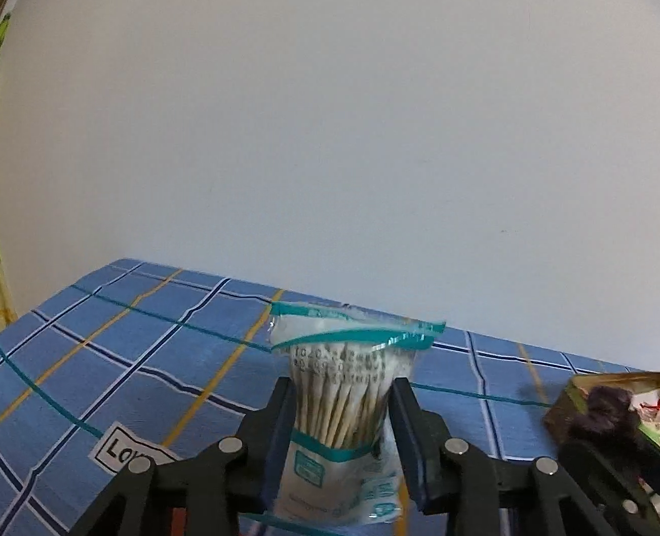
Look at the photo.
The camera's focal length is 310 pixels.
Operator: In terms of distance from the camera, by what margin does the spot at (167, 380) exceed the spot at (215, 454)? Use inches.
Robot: The spot at (167, 380) is 6.3 in farther back.
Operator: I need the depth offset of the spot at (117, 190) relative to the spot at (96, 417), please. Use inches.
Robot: Roughly 9.3 in farther from the camera.
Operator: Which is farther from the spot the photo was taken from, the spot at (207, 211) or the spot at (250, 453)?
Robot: I think the spot at (207, 211).
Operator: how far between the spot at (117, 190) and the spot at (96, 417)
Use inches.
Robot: Around 14.7 in, point to point.
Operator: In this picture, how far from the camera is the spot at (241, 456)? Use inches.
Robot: Around 2.6 in.
